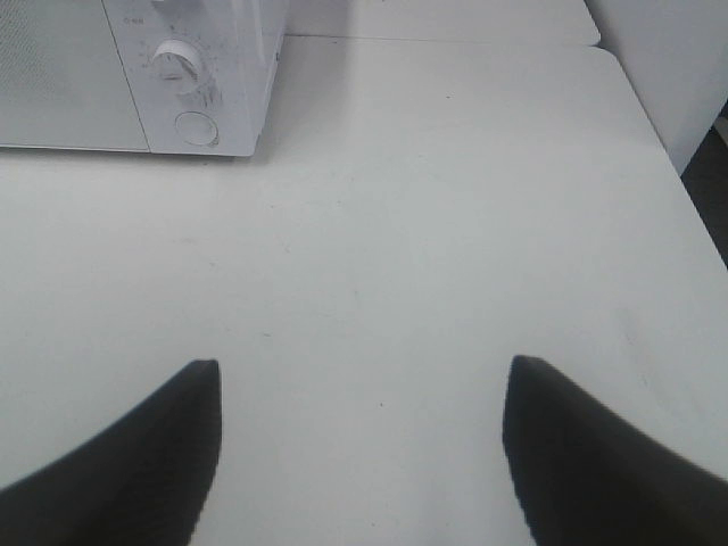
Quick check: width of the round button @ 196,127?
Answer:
Around 3.6 cm across.
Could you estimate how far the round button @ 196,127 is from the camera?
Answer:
Close to 49.2 cm.
